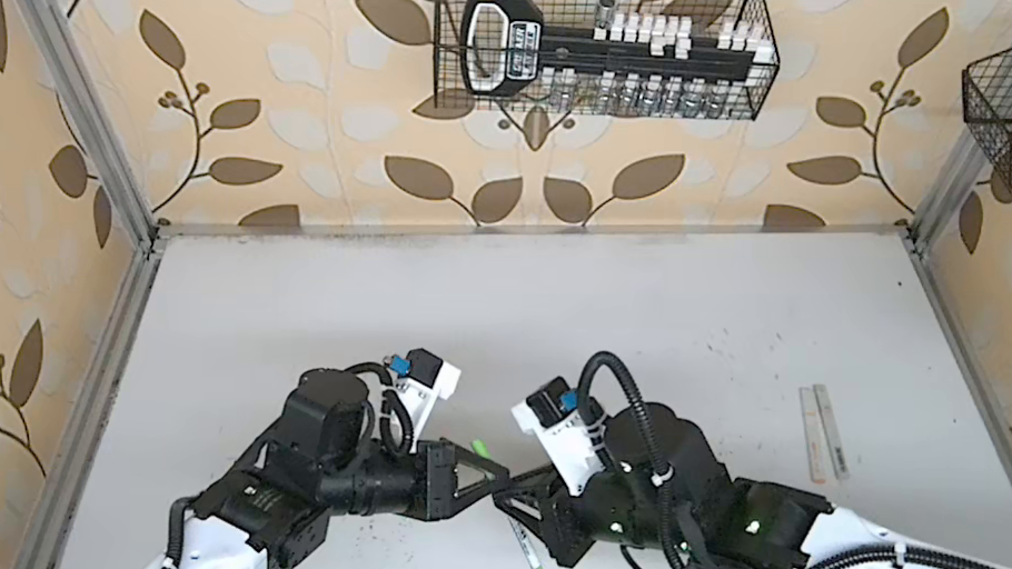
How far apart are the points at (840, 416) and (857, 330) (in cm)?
15.3
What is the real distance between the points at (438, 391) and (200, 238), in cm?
67.3
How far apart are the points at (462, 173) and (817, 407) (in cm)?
58.3
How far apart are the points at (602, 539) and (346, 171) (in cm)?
72.7
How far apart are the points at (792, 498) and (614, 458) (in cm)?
12.9
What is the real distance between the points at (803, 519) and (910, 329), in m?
0.664
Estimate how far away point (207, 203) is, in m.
1.259
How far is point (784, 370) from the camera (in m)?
1.083
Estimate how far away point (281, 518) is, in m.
0.596
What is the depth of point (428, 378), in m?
0.732
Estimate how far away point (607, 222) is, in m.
1.264
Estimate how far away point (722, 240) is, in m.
1.238
